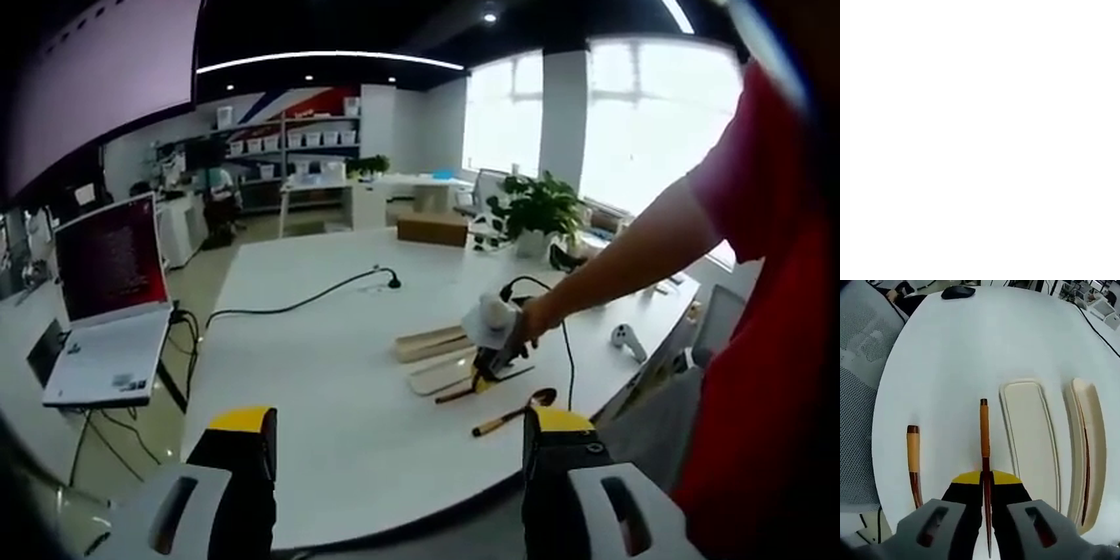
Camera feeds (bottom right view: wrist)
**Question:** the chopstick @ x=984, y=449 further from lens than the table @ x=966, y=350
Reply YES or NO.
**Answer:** NO

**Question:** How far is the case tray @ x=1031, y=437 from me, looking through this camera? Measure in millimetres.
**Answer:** Maybe 128 millimetres.

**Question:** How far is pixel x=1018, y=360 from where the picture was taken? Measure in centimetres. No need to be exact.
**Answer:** I'd estimate 15 centimetres.

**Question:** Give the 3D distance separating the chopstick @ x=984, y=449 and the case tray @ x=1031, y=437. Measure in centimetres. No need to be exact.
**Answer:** Estimated: 5 centimetres.

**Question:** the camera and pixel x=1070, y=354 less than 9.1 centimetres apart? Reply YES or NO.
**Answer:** NO

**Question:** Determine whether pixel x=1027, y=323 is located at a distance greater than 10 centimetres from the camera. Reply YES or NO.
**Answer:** YES

